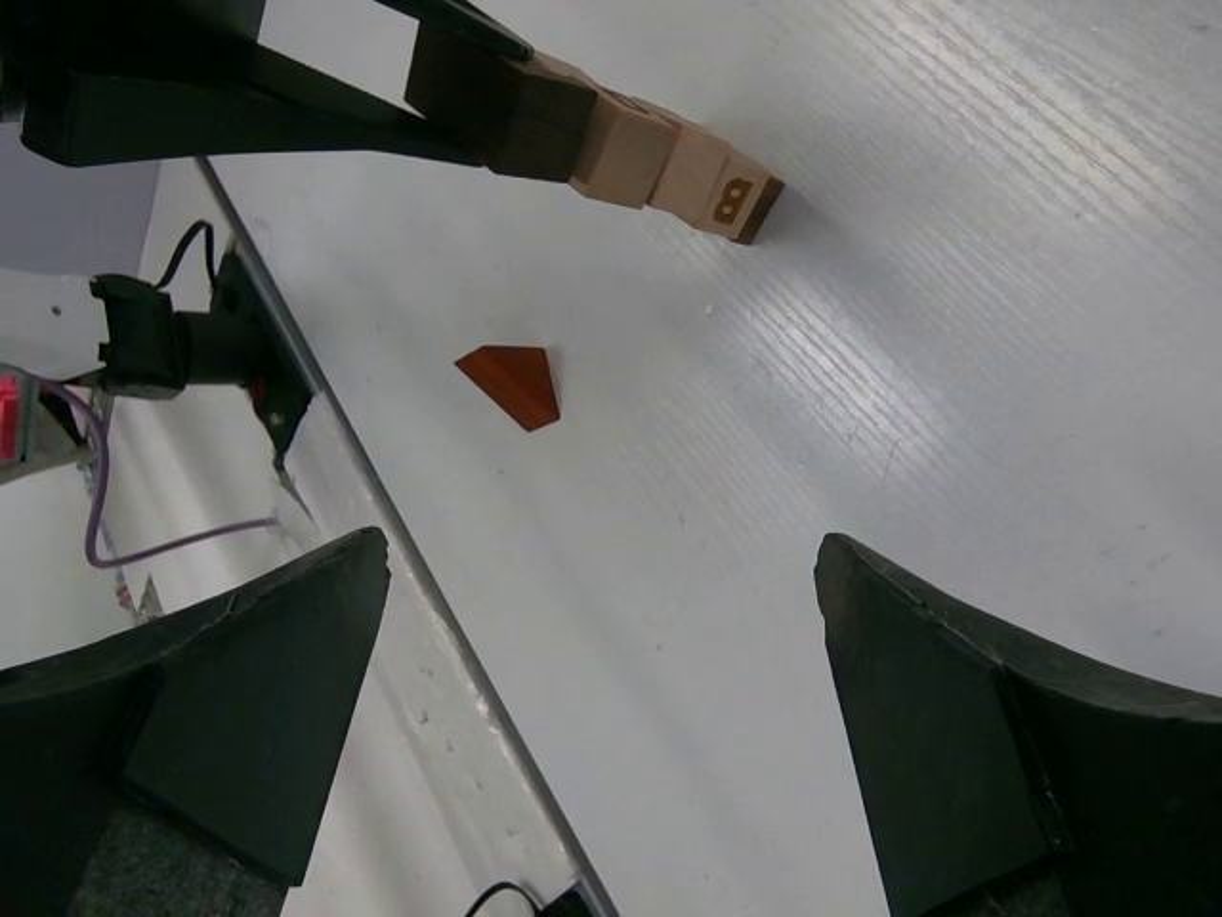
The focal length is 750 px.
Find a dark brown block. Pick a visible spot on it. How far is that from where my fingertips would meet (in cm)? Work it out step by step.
Where the fingertips would meet: pixel (599, 548), depth ≈ 14.9 cm
Dark brown block: pixel (524, 113), depth ≈ 21.5 cm
Forward = object depth − fingertip depth = 21.5 − 14.9 = 6.6 cm
Right of the fingertips ≈ -2.4 cm
Down from the fingertips ≈ -11.6 cm
Distance = √(forward² + right² + down²) = √(6.6² + (-2.4)² + (-11.6)²) = 13.6 cm
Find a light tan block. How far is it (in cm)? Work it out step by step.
Pixel: (631, 142)
Edges: (610, 202), (641, 107)
Span in pixels = √((641 − 610)² + (202 − 107)²) = 100 px
Physical span ≈ 3.1 cm
Distance from the camera = focal length × physical span / span in pixels = 750 × 3.1 / 100 = 23.2 cm
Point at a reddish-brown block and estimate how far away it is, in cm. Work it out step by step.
Pixel: (510, 373)
Edges: (487, 346), (558, 412)
Span in pixels = √((558 − 487)² + (412 − 346)²) = 97 px
Physical span ≈ 5.3 cm
Distance from the camera = focal length × physical span / span in pixels = 750 × 5.3 / 97 = 41.0 cm
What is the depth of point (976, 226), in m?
0.26
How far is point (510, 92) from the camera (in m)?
0.21
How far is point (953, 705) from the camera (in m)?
0.09
